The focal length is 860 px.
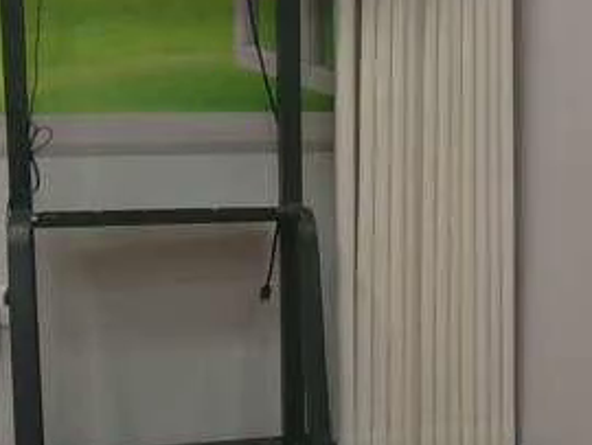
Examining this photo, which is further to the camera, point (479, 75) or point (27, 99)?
point (479, 75)

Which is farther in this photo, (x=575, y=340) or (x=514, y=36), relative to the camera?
(x=514, y=36)

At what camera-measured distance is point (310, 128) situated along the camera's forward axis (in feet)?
6.013

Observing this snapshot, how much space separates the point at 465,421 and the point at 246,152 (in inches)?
28.62

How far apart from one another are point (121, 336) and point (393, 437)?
1.974 ft

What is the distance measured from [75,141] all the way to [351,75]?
56.5 cm

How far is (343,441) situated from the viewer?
5.704ft

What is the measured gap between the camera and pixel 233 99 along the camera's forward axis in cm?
179.8

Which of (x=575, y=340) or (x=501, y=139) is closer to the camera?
(x=575, y=340)

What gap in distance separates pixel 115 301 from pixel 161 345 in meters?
0.134

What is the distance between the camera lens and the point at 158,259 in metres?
1.785

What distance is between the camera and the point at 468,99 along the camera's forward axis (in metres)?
1.746

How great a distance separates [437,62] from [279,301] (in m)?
0.588

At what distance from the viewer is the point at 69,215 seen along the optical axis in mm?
1466

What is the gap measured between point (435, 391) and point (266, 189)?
0.549 metres

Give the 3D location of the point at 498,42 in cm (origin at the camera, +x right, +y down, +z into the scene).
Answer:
(40.1, -35.3, 175.4)

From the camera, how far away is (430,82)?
1.728 meters

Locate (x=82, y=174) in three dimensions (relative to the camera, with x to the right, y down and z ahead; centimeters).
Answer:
(-43.4, -9.5, 174.5)

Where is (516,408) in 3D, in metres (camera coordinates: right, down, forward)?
(0.477, 0.407, 1.855)

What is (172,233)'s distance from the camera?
1.787 m

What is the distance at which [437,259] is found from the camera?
1.757 meters
